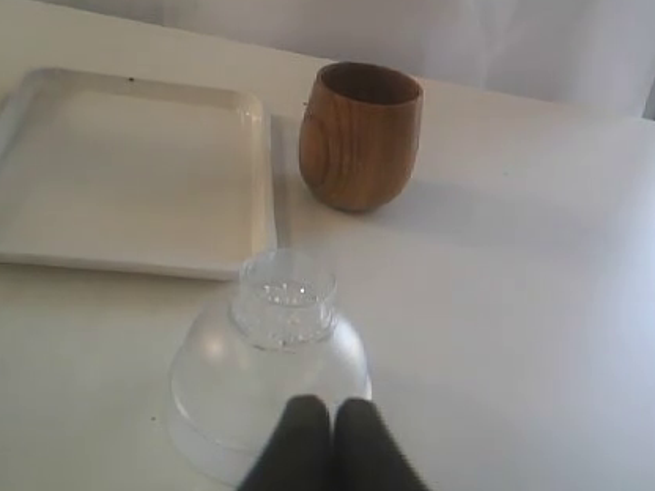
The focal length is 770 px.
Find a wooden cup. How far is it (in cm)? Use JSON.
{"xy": [362, 134], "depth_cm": 46.3}
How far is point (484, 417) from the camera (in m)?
0.365
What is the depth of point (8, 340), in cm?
36.1
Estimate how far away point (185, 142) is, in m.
0.544
